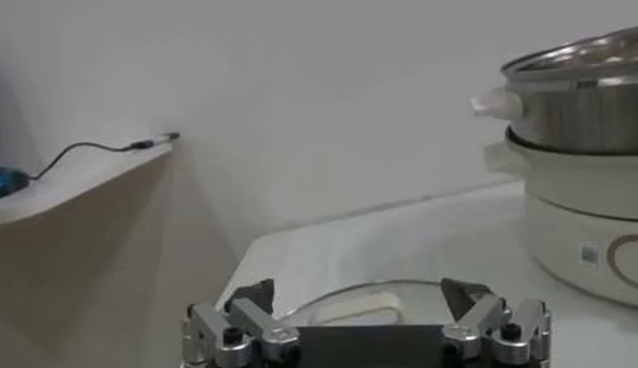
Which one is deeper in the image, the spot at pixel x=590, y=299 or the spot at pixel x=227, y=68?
The spot at pixel x=227, y=68
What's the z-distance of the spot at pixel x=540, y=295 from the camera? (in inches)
Around 16.3in
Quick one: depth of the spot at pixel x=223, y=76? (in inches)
Around 28.6in
